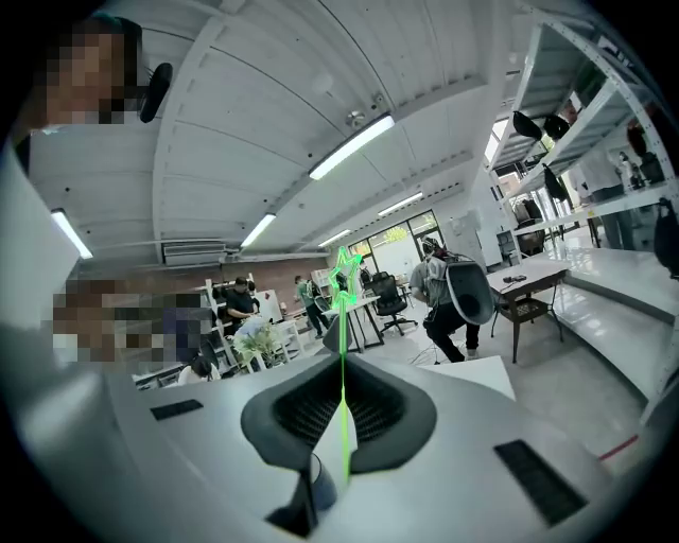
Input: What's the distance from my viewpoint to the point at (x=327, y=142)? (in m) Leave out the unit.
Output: 2.082
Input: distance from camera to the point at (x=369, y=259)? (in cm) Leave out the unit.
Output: 565.4
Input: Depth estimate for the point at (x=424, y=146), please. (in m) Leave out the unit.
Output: 2.613
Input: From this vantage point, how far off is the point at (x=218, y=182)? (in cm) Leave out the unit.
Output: 201.1
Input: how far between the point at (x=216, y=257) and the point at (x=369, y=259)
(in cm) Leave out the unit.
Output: 490.6
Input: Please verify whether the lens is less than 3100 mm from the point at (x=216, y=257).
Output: No.
